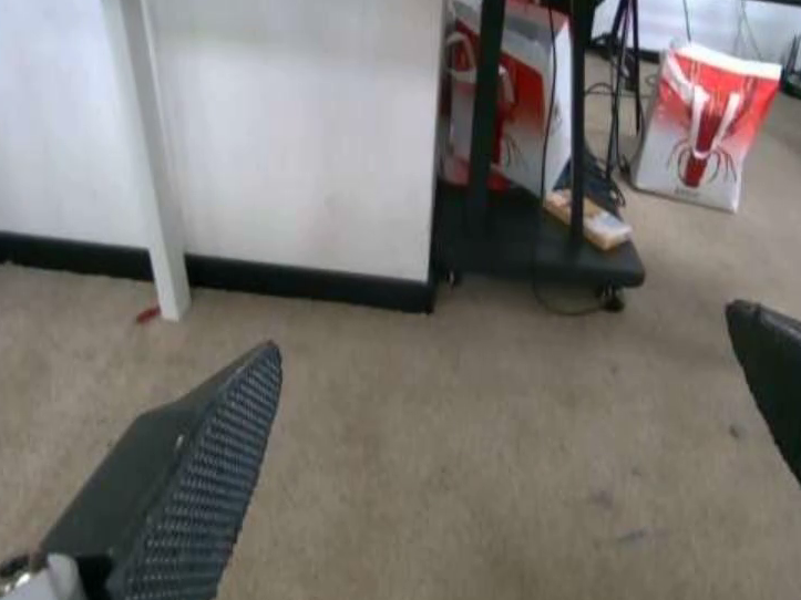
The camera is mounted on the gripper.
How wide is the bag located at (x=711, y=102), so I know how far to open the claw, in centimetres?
27.0 cm.
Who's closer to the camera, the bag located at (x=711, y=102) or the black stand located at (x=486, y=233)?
The black stand.
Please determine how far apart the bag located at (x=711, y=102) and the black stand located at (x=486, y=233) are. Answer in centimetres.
73.8 cm.
